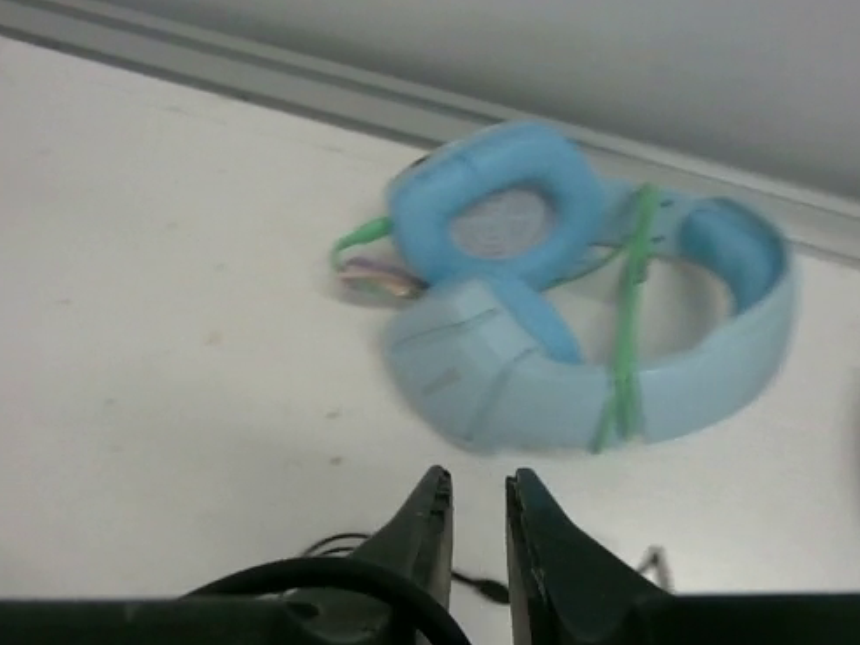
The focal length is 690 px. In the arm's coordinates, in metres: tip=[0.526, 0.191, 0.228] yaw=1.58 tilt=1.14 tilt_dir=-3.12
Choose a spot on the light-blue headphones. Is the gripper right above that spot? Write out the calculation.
Light-blue headphones: pixel (479, 362)
Where the gripper would land: (500, 548)
Gap right in the image: about -0.006 m
Gap up in the image: about 0.075 m
Image right, in the arm's axes = (cos(yaw), sin(yaw)) = (cos(1.58), sin(1.58)) = (-0.009, 1.000)
Image up, in the arm's axes = (-sin(yaw), cos(yaw)) = (-1.000, -0.009)
Move = gap right * image right + gap up * image up = -0.006 * (-0.009, 1.000) + 0.075 * (-1.000, -0.009) = (-0.075, -0.007) m
Goal = tip + move = (0.526, 0.191) + (-0.075, -0.007) = (0.451, 0.184) m
Distance to move = sqrt((-0.075)^2 + (-0.007)^2) = 0.075 m
Lined up (within 0.02 m)? 0.075 >= 0.02, so no
